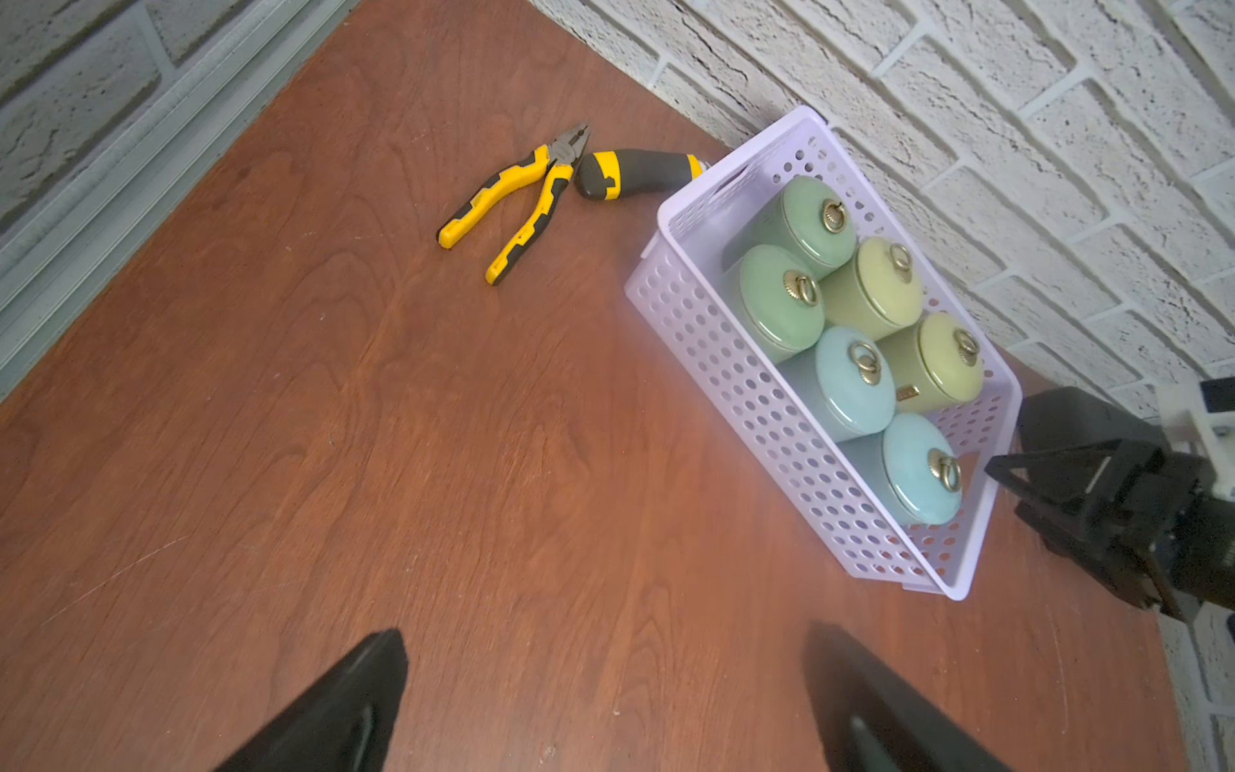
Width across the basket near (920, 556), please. Best guess: 34.4 centimeters.
